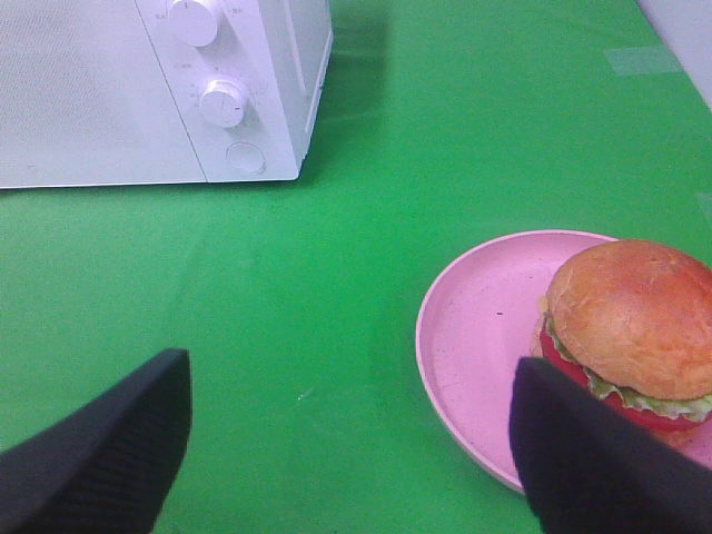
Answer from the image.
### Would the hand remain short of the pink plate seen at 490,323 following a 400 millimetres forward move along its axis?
No

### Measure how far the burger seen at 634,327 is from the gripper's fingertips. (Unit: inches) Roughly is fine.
That's about 9 inches.

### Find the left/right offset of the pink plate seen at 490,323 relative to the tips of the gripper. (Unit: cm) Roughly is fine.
Roughly 10 centimetres to the right.

